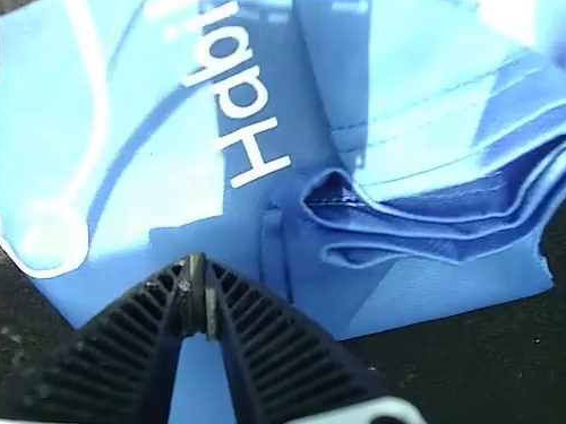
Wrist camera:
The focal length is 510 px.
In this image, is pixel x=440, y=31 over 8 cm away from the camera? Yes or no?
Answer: Yes
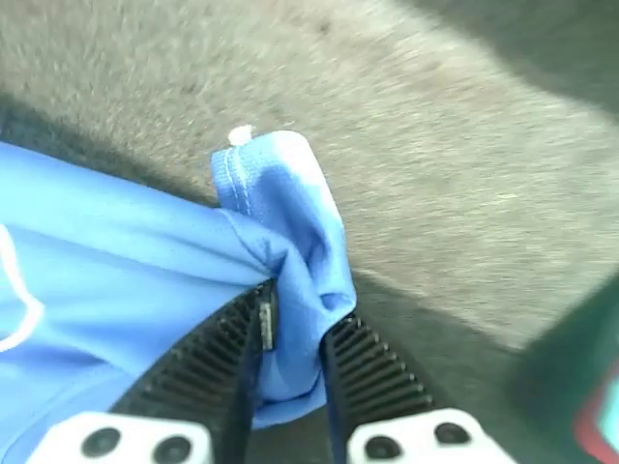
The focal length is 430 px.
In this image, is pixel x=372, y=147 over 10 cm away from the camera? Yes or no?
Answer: Yes
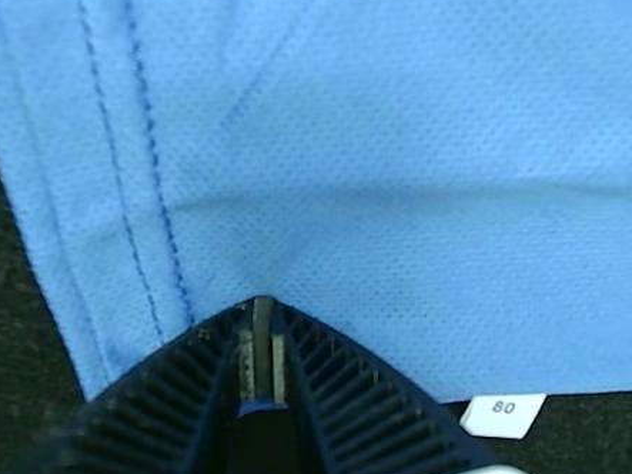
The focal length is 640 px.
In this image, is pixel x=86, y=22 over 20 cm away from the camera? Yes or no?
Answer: No
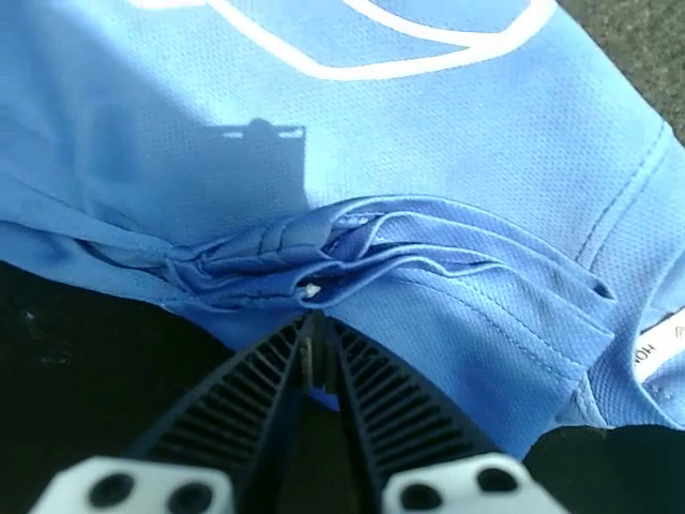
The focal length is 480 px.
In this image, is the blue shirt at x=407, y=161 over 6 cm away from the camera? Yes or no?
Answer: Yes
